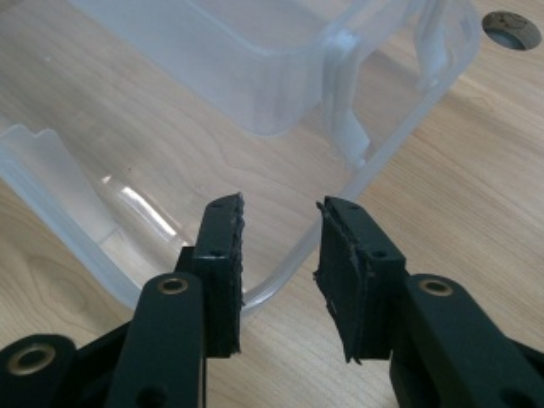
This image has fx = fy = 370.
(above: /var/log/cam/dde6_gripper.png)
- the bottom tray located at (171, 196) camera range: 22.2 cm
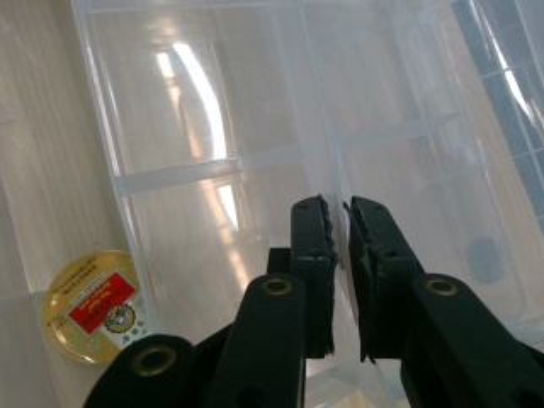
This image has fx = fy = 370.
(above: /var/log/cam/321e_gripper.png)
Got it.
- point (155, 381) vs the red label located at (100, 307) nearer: point (155, 381)
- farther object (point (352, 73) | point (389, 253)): point (352, 73)
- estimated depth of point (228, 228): 29.4 cm
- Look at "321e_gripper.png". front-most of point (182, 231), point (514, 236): point (182, 231)
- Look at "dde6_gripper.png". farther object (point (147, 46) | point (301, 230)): point (147, 46)
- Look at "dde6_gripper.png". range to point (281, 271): 20.5 cm
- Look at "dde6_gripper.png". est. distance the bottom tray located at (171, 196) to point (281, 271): 8.0 cm
